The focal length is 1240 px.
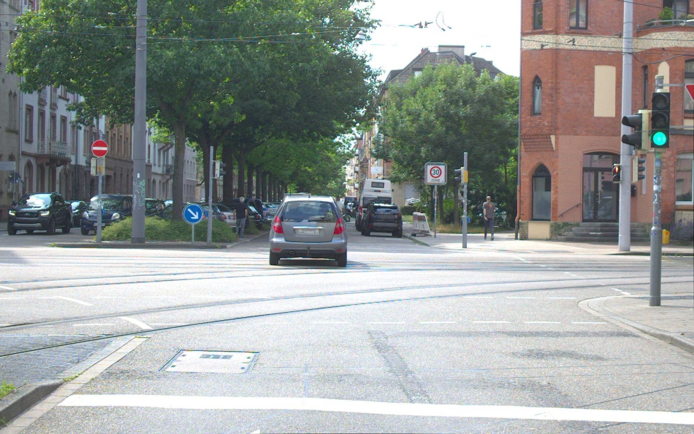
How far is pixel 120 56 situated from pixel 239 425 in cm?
3944

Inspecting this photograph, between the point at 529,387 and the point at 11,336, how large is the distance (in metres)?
5.61

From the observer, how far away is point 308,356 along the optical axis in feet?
39.4

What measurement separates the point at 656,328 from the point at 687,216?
113 ft

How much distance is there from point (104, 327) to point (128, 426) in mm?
6207

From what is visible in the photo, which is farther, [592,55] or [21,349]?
[592,55]

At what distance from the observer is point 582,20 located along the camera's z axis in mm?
49792

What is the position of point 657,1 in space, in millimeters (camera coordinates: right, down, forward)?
(12652, -8447, 50054)

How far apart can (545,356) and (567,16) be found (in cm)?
3864

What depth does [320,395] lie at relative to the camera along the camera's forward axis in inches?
371

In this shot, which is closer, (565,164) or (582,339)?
(582,339)

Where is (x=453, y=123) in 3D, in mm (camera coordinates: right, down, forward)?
(6455, -5273, 73508)

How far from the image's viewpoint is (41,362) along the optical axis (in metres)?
11.0

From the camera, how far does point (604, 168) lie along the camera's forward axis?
164 ft

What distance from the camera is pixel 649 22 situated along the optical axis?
4998 cm

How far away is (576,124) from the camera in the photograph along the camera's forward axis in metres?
49.5

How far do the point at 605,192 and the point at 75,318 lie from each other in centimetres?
3769

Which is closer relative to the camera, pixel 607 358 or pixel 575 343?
pixel 607 358

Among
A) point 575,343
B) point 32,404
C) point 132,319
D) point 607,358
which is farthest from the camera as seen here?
point 132,319

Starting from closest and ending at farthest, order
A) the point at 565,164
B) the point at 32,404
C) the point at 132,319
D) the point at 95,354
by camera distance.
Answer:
1. the point at 32,404
2. the point at 95,354
3. the point at 132,319
4. the point at 565,164

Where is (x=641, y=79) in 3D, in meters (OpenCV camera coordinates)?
(11.96, -5.35, 49.96)

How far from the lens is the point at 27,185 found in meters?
64.7

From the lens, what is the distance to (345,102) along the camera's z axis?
57.1 meters
